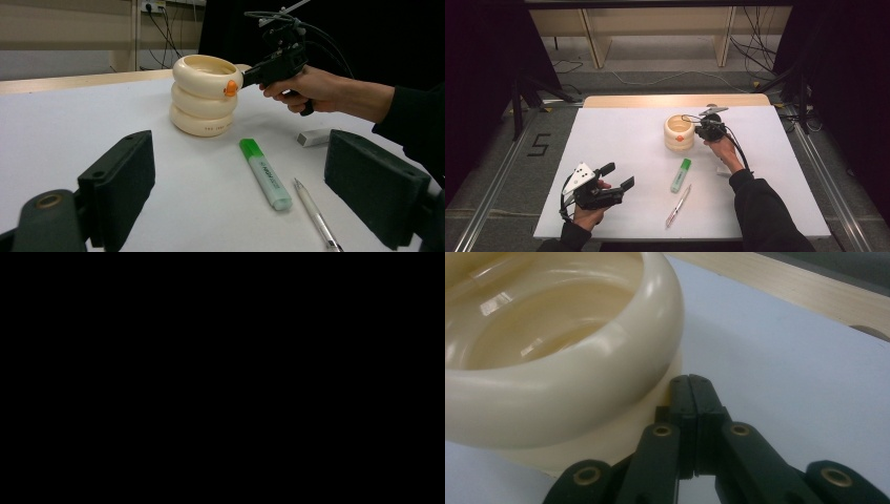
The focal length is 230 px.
- Estimate the true distance between the pot at pixel (204, 95) and the small orange knob at pixel (229, 88). (in cm)
- About 3.4 cm.
- Does the point at (211, 203) lie farther from the camera than the small orange knob at pixel (229, 88)? Write 1 for yes and 0 for no.
- 0
- Straight-line distance, the point at (221, 186) to the point at (373, 180)? (in cm)
- About 21.0 cm.
- Which is further into the scene, the pot at pixel (204, 95) or the point at (15, 184)?
- The pot at pixel (204, 95).
